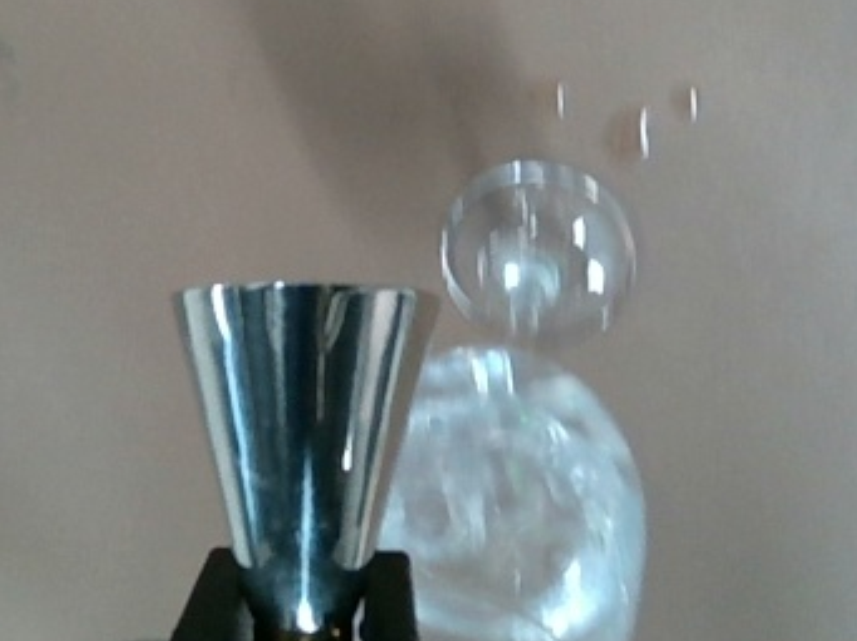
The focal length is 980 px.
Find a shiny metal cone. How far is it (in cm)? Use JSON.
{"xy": [305, 368], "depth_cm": 12.9}
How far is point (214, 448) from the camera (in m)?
0.140
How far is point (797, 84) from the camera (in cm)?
30.4
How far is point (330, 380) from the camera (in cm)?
13.0
